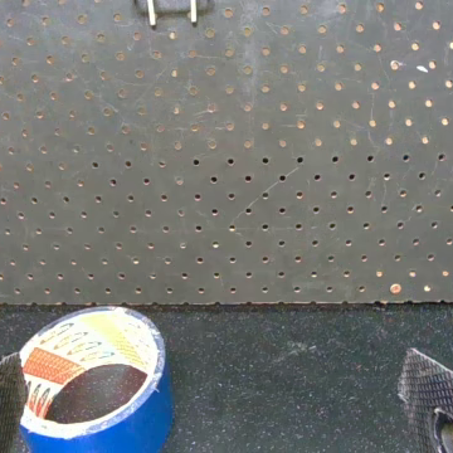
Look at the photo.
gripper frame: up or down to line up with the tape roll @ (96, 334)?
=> down
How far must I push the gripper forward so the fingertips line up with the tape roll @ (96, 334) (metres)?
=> 0.127m
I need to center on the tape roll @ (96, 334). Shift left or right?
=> left
